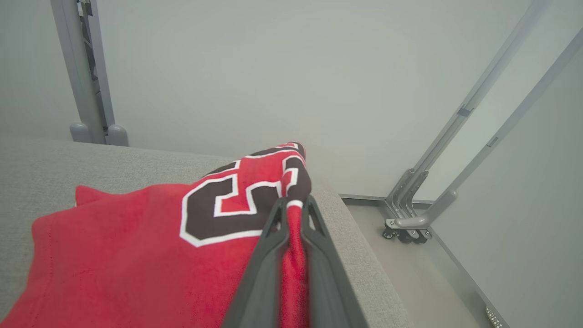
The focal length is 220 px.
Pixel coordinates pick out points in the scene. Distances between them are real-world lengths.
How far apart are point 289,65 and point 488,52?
54.1 centimetres

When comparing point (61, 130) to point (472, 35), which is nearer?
point (61, 130)

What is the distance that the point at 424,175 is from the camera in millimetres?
822

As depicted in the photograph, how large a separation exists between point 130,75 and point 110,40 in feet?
0.220

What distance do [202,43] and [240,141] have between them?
9.19 inches

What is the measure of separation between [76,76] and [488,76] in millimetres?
1009

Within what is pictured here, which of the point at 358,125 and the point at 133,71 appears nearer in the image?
the point at 133,71

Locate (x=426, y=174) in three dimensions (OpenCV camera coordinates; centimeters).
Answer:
(49.5, -2.5, 82.1)

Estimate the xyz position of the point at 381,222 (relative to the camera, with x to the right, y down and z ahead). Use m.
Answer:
(0.347, 0.159, 0.861)

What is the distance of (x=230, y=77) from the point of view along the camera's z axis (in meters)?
0.499

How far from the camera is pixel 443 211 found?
0.788m

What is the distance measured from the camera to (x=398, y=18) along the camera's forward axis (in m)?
0.492

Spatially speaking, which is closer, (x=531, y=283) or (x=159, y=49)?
(x=159, y=49)

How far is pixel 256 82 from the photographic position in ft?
1.699

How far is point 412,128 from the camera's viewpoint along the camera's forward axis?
2.282 feet

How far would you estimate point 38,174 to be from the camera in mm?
218

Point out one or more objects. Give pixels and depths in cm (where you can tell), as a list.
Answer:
- red cloth (136, 255)
- wheeled frame leg (410, 222): 83.5 cm

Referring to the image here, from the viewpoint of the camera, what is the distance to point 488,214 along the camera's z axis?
63.7 centimetres
